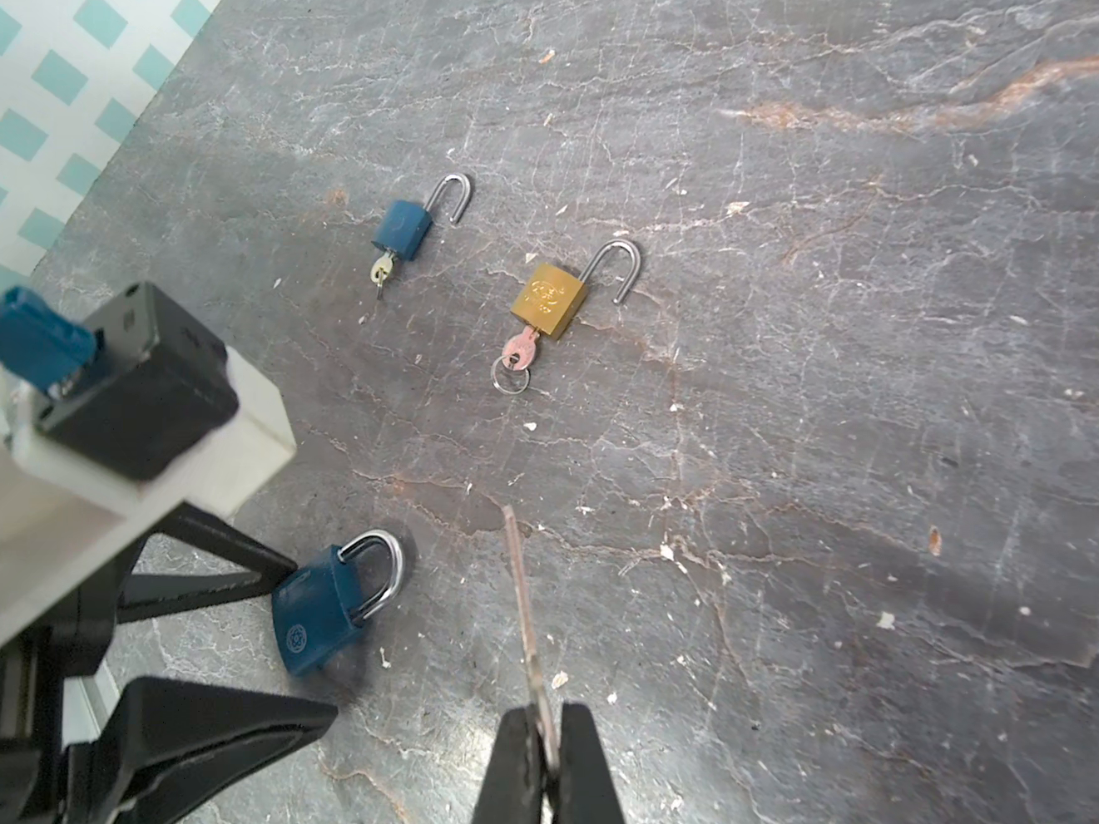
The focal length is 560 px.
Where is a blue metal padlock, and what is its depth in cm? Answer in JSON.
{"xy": [321, 609], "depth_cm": 22.6}
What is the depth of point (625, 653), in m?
0.18
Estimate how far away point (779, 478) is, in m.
0.18
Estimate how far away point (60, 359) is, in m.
0.11
